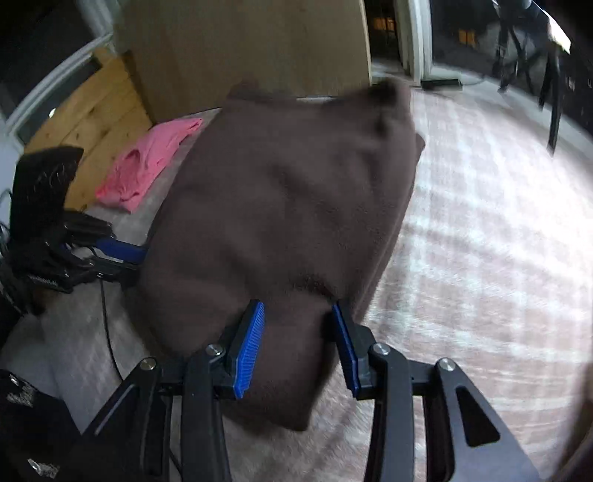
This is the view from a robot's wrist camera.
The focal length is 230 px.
Along the camera's viewing axis, point (436,231) is 16.0 cm out.
In terms of distance to the camera, between point (451,218) and point (259,318) the larger belongs to point (451,218).
From the lens, point (119,342) is about 17.2 cm away.
The scene depth at point (438,89) is 24.6 cm.
Measured from the camera, point (343,330) is 9.8 cm away.
The distance separating point (259,318) and point (451,218) is roughly 17.0 cm.
The distance from point (436,231) to point (119,342) is 32.3 cm.
The z-distance from the camera to point (319,128) is 19.4 cm.
